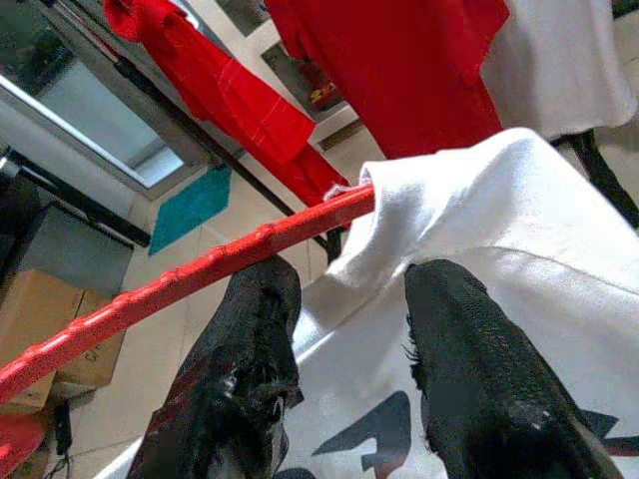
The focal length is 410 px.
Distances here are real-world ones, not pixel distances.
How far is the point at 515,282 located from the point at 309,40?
2.384 ft

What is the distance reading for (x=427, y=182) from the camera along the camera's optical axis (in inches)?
4.01

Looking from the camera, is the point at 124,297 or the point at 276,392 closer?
the point at 276,392

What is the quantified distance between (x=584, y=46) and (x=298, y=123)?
0.431 metres

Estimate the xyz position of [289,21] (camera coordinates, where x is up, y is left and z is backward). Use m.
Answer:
(0.394, 0.055, -0.726)

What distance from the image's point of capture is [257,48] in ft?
3.609

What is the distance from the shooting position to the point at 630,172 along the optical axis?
0.799 m

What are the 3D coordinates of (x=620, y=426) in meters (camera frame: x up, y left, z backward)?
(-0.074, -0.117, -0.155)

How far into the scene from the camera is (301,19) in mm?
707

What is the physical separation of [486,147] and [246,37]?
3.679 ft

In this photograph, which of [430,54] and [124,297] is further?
[430,54]

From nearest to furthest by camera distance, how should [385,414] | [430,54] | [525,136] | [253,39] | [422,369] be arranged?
[422,369] < [525,136] < [385,414] < [430,54] < [253,39]

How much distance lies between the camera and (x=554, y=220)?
119mm

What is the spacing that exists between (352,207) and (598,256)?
0.262 ft

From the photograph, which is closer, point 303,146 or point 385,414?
point 385,414

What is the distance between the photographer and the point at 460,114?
2.211ft

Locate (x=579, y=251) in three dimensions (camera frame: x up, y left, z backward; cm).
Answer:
(-0.5, -7.9, -12.0)

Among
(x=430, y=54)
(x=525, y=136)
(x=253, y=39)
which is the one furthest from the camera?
(x=253, y=39)

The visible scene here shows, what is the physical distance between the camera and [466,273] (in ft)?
0.286

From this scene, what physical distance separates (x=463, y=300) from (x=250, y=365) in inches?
1.60

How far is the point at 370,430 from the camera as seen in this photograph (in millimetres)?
184

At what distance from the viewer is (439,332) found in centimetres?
7.5

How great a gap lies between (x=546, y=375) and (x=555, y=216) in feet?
0.239
